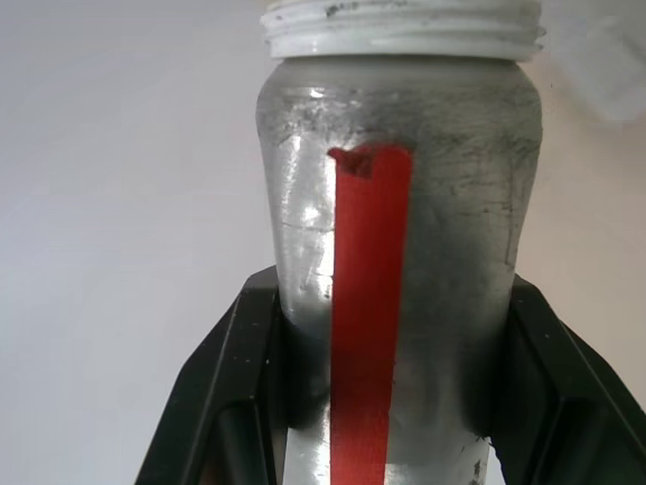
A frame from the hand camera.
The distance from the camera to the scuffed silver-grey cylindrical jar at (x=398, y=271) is 60 mm.
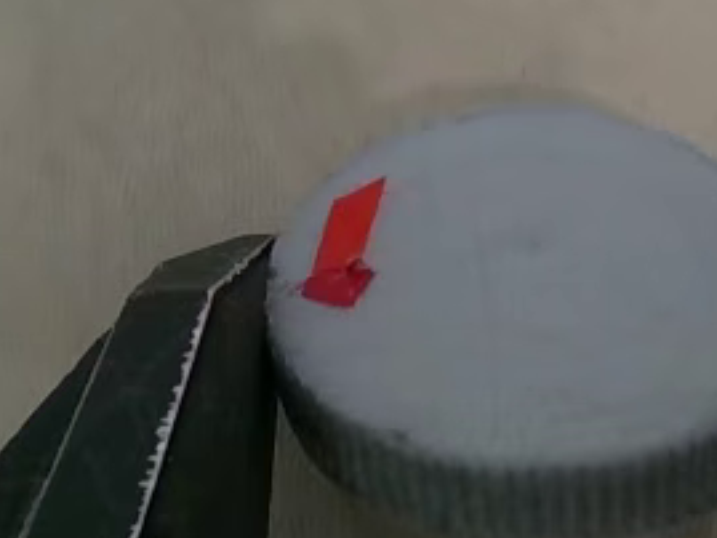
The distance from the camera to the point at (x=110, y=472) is 67 mm.
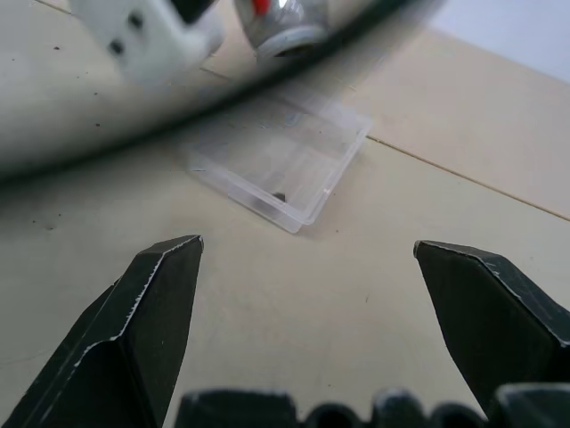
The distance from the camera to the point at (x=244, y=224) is 212 mm.
